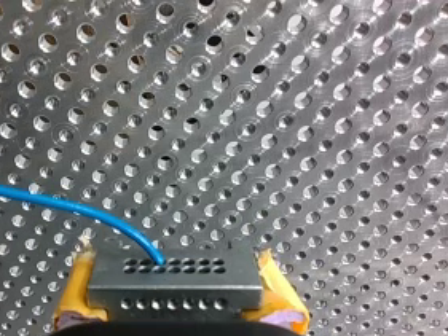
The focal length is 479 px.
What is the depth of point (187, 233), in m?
0.309
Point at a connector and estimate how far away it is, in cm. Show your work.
Position in the image: (176, 276)
Edges: (90, 284), (260, 284)
Size in pixels = 260 − 90 = 170 px
Actual size ≈ 4.0 cm
Depth = focal length × actual size ÷ size in pixels = 479 × 4.0 ÷ 170 = 11.3 cm
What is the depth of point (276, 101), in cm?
25.6
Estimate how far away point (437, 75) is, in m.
0.246
